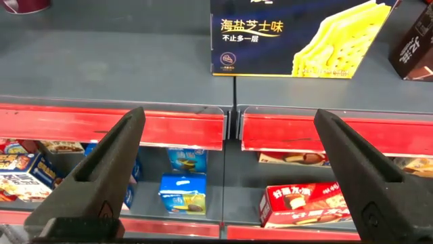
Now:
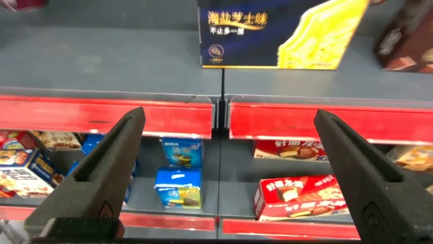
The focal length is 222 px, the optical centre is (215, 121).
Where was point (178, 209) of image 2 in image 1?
[183, 215]
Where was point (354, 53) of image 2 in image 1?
[371, 62]
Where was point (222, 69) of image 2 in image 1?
[234, 77]
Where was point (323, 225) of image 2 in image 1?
[329, 232]
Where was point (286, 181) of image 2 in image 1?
[293, 188]
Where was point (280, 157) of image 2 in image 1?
[285, 162]
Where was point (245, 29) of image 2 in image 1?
[259, 36]
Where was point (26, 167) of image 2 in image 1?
[27, 172]
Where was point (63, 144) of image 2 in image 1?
[66, 147]
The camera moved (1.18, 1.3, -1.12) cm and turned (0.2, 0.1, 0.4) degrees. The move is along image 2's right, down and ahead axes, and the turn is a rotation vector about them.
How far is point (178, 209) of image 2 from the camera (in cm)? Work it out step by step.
Match in image 1: (183, 215)
Lens distortion: small
Corrected for the turn = (183, 215) rotated by (-0.2, -0.1, -0.4) degrees = (183, 216)
Parallax in y = 216 - 209 = 7 px, too small to triangulate
Depth by eye ~ 55.1 cm
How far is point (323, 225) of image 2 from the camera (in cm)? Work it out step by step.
Match in image 1: (329, 232)
Lens distortion: small
Corrected for the turn = (329, 232) rotated by (-0.2, -0.1, -0.4) degrees = (329, 232)
Parallax in y = 232 - 225 = 7 px, too small to triangulate
Depth by eye ~ 52.7 cm
